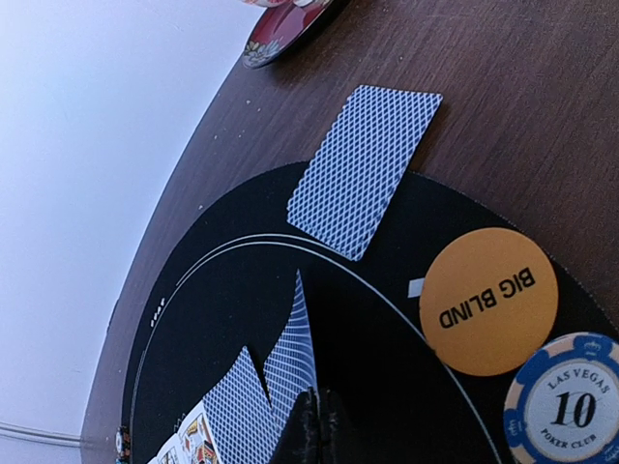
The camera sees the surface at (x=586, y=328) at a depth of 0.069 meters.
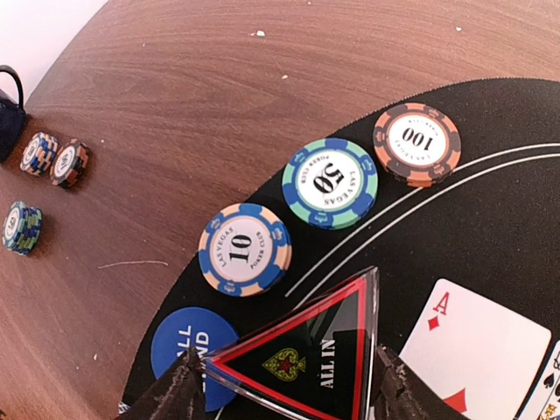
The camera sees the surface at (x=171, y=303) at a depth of 0.130 meters.
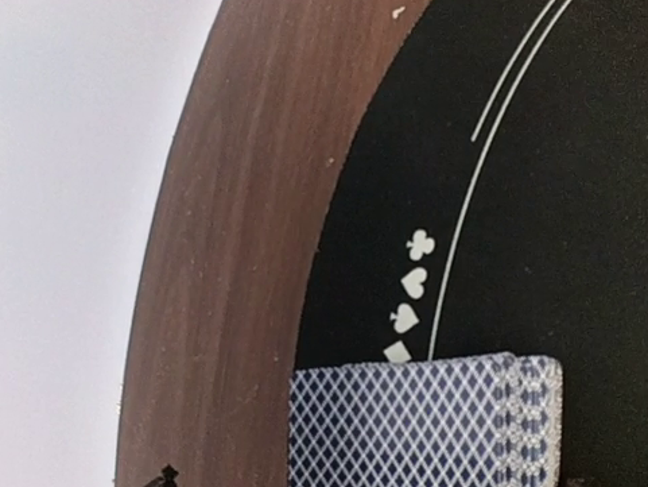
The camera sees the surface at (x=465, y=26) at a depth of 0.140 meters.
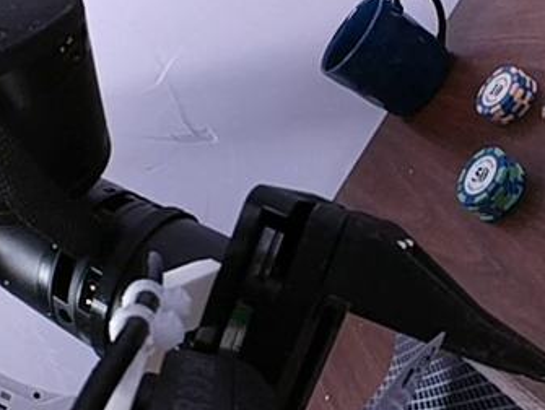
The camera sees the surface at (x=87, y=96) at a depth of 0.146 meters.
